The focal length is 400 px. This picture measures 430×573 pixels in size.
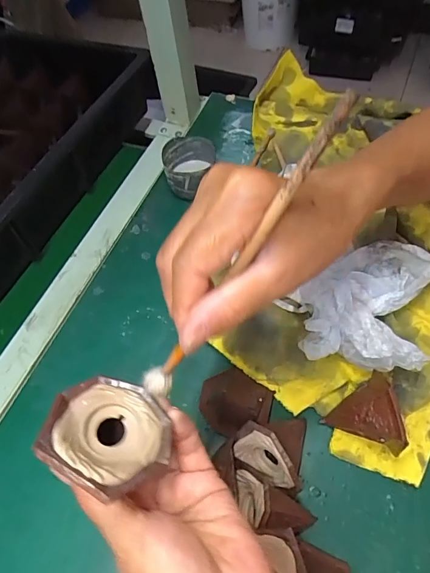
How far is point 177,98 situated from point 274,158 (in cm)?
16.8

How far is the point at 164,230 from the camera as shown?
50.7 cm

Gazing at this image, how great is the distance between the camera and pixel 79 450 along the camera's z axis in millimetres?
194

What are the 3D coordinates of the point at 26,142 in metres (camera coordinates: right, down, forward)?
(-0.280, -0.214, 0.597)

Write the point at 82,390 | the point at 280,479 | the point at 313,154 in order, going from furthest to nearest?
the point at 280,479 > the point at 82,390 > the point at 313,154

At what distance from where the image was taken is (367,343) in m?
0.332

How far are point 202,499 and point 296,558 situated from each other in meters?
0.097

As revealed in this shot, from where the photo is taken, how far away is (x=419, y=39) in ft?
6.477

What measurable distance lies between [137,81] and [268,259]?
1.936 ft

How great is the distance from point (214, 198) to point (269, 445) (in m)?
0.215

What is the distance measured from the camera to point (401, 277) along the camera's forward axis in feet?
1.141

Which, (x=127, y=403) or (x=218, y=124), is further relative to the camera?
(x=218, y=124)

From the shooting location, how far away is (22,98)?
0.633 meters

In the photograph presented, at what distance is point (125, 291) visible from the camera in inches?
18.09

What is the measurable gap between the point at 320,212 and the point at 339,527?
268 millimetres

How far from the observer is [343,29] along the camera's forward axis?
6.509ft

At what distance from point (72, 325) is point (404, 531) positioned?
0.364 meters

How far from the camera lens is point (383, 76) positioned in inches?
77.57

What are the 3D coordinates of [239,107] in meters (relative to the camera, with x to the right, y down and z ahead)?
(0.038, -0.277, 0.621)

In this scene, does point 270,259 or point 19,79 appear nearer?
point 270,259

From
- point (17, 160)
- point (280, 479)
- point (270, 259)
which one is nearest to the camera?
point (270, 259)

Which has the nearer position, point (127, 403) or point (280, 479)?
point (127, 403)

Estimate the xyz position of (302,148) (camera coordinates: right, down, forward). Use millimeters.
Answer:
(120, -189, 551)
